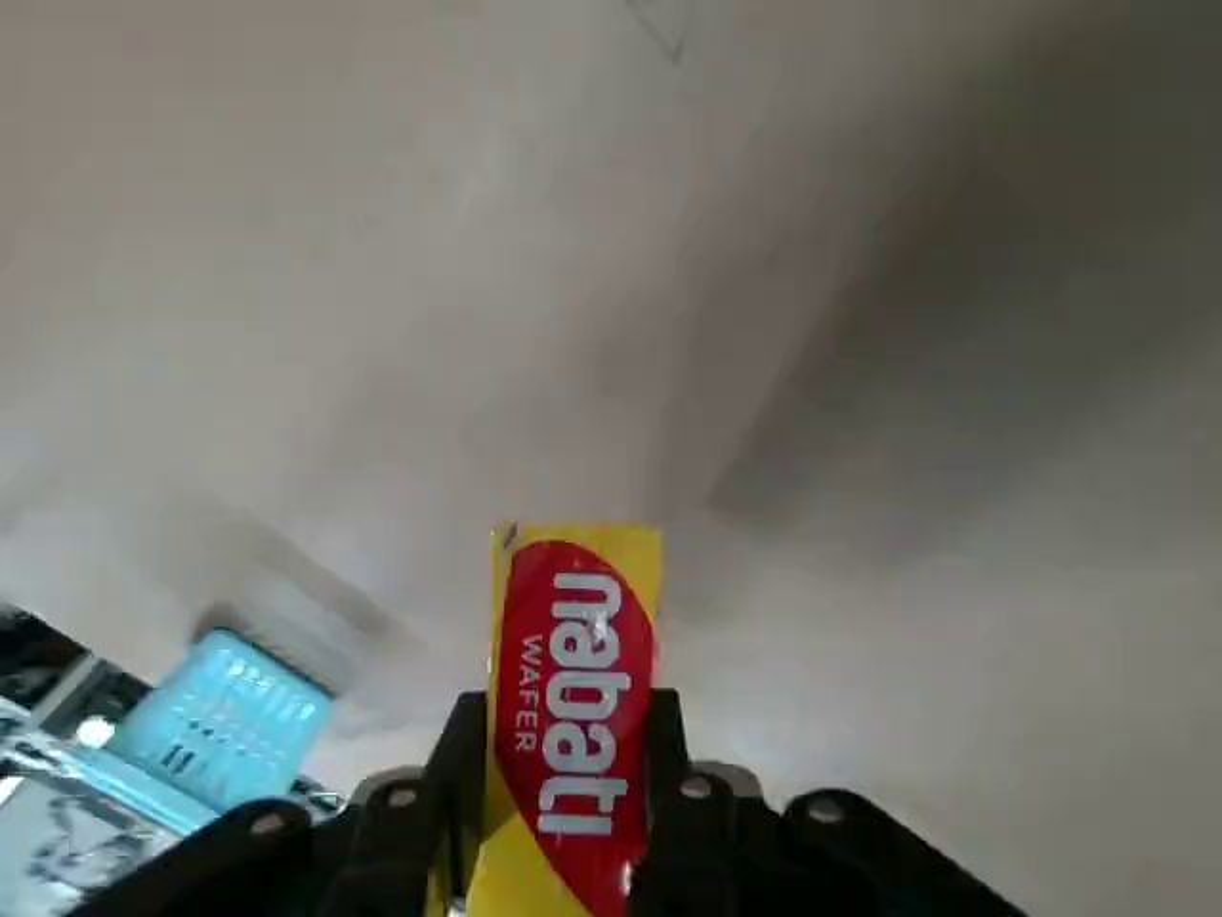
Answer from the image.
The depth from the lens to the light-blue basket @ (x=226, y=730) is 78.4 cm.
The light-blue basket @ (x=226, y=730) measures 17.4 cm across.
